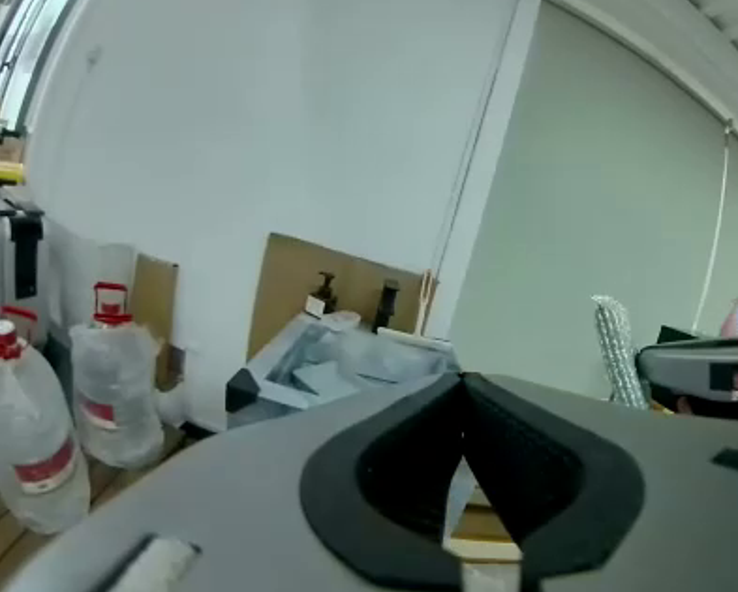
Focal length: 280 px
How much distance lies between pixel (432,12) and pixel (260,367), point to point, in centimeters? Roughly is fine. About 132 centimeters
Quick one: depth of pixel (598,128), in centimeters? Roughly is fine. About 92 centimeters
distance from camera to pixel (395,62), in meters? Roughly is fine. About 0.83 meters
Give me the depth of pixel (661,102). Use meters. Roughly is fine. About 0.81 meters
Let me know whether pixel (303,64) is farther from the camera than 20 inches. Yes
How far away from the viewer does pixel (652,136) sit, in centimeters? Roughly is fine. About 88 centimeters
